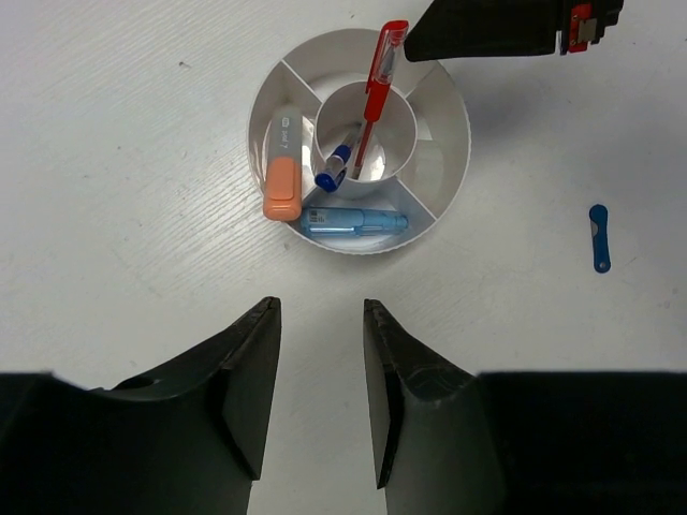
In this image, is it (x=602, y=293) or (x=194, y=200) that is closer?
(x=194, y=200)

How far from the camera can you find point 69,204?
0.354m

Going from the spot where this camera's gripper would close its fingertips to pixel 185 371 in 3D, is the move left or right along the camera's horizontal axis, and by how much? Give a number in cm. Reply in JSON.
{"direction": "left", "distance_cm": 2.4}

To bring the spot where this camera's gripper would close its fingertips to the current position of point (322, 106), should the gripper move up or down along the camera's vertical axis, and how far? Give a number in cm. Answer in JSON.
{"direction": "up", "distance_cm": 10.8}

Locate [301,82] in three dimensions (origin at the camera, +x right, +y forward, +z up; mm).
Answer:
(-22, 270, 116)

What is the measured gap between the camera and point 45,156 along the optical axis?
0.351 meters

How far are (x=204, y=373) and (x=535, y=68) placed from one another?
413 mm

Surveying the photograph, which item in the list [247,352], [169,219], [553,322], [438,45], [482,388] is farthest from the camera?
[553,322]

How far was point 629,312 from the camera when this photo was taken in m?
0.397

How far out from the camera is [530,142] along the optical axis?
0.382 metres

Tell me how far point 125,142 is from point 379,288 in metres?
0.252

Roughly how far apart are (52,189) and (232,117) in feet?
0.538

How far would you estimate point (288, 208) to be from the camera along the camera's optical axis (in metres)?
0.254

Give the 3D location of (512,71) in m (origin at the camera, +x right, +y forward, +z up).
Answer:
(0.160, 0.377, 0.172)

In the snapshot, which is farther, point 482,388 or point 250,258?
point 250,258

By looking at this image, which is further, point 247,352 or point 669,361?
point 669,361

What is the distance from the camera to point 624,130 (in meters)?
0.388

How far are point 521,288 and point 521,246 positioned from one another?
1.52 inches

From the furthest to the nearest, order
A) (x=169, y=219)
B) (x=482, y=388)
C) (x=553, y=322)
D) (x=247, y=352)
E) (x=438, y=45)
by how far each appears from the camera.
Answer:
(x=553, y=322), (x=169, y=219), (x=438, y=45), (x=247, y=352), (x=482, y=388)

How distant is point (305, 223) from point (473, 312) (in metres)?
0.180

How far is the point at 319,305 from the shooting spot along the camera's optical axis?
37.4 centimetres

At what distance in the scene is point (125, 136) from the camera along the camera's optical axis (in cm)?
35.5

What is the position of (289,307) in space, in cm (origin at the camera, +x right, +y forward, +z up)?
(-4.1, 37.3, -4.0)

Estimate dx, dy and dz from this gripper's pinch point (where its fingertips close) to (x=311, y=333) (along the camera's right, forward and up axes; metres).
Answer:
(-0.016, 0.226, -0.047)

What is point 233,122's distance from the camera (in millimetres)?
361

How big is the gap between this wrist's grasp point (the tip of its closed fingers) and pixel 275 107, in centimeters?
19.0

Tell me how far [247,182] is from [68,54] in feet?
0.598
